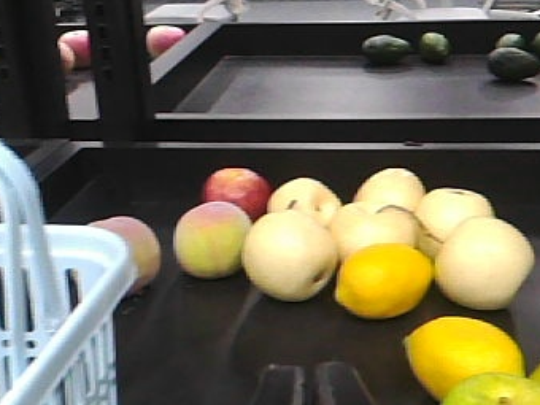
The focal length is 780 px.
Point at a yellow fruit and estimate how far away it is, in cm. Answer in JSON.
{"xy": [450, 348], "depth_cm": 54.6}
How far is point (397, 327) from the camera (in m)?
0.675
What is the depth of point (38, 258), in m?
0.376
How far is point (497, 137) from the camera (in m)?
0.990
